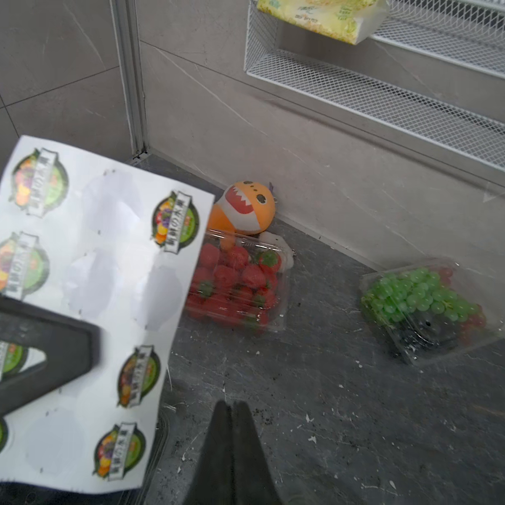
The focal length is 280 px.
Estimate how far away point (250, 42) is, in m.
0.40
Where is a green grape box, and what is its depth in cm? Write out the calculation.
Pixel: (423, 307)
Opposite edges: (418, 263), (443, 358)
Size in pixels = sqrt((443 - 418)^2 + (358 - 263)^2) = 98 px
Physical size ≈ 15.2 cm
Depth = focal length * physical size / size in pixels = 280 * 15.2 / 98 = 43.4 cm
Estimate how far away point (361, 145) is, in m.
0.51
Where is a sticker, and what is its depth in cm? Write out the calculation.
Pixel: (120, 447)
Opposite edges: (102, 437), (133, 467)
Size in pixels = sqrt((133 - 102)^2 + (467 - 437)^2) = 43 px
Physical size ≈ 1.7 cm
Depth = focal length * physical size / size in pixels = 280 * 1.7 / 43 = 11.1 cm
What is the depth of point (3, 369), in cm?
9.9
